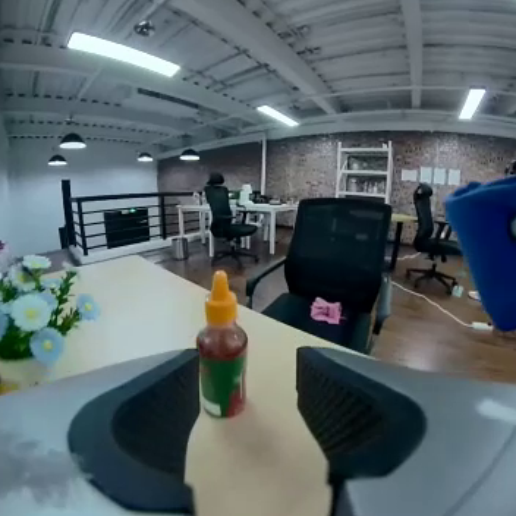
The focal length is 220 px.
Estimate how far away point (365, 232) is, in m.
0.96
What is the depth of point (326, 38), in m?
2.07
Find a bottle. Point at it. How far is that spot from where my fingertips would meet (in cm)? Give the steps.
Where the fingertips would meet: at (255, 337), depth ~ 11.0 cm
Bottle: at (222, 356), depth ~ 20.4 cm
Ahead = object depth - fingertip depth = 20.4 - 11.0 = 9.4 cm
Right of the fingertips ~ -2.6 cm
Down from the fingertips ~ 6.7 cm
Straight-line distance = sqrt(ahead**2 + right**2 + down**2) = sqrt(9.4**2 + (-2.6)**2 + 6.7**2) = 11.8 cm
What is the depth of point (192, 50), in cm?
246.3
